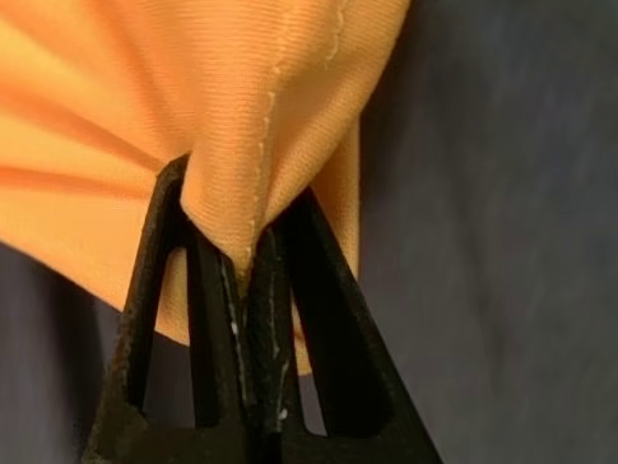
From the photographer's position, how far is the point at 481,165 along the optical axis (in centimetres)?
13.1

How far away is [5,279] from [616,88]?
0.389ft

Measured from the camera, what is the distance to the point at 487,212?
5.24 inches

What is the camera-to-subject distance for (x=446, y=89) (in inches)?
5.06

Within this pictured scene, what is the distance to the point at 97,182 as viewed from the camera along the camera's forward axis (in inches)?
5.46

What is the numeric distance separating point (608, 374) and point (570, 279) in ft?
0.056

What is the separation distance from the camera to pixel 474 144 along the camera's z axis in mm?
130

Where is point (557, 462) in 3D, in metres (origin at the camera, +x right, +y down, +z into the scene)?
(0.040, 0.038, 0.147)

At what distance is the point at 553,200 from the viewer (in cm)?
13.1

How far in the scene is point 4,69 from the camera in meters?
0.132

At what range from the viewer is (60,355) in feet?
0.554

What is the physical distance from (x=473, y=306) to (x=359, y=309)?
0.148ft

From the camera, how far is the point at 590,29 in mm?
124

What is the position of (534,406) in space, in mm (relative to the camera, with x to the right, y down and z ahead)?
(36, 28, 144)

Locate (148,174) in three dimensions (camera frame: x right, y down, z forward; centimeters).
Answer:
(-2.6, -1.0, 13.3)
